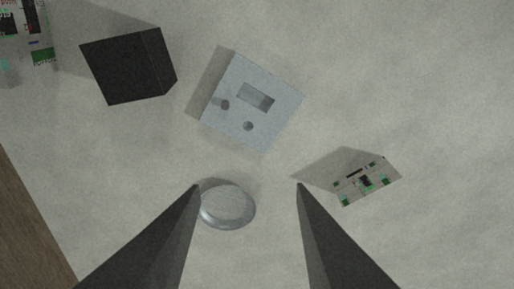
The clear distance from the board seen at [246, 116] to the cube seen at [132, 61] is 3.8 centimeters.
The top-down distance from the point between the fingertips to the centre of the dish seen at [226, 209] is 14.6 centimeters.
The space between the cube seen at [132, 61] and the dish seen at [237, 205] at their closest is 13.8 centimeters.
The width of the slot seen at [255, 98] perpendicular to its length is 1.8 centimeters.
